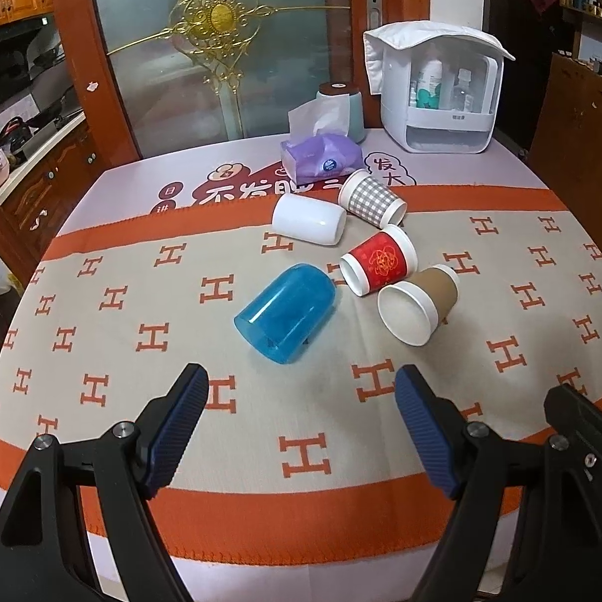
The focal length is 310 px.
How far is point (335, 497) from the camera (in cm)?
25.4
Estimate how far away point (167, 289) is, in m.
0.439
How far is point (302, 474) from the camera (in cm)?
27.3
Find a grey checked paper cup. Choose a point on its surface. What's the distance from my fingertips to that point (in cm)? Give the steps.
Where the fingertips would meet: at (302, 364), depth ≈ 13.1 cm
Grey checked paper cup: at (372, 198), depth ≈ 45.3 cm
Forward = object depth − fingertip depth = 45.3 − 13.1 = 32.2 cm
Right of the fingertips ≈ 10.7 cm
Down from the fingertips ≈ -16.8 cm
Distance = √(forward² + right² + down²) = √(32.2² + 10.7² + (-16.8)²) = 37.9 cm
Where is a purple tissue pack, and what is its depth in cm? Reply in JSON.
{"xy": [319, 155], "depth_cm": 55.9}
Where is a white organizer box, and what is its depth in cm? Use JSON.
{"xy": [441, 100], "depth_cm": 57.0}
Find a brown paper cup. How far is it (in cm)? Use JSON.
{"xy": [417, 305], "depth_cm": 32.4}
